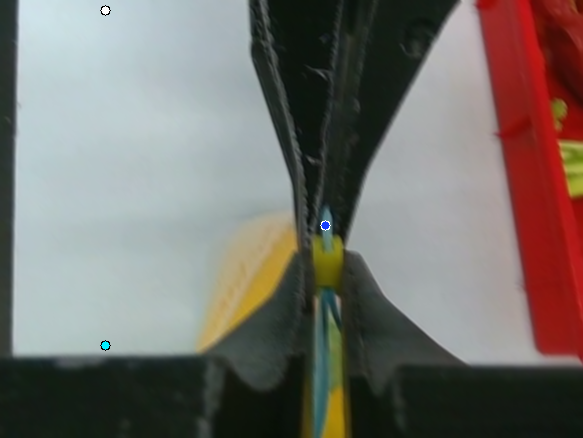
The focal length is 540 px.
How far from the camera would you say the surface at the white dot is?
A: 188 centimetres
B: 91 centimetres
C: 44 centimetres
C
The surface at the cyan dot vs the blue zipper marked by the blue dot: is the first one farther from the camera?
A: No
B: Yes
B
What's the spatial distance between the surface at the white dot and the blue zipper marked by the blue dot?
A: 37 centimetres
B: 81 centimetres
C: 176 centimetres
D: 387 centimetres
A
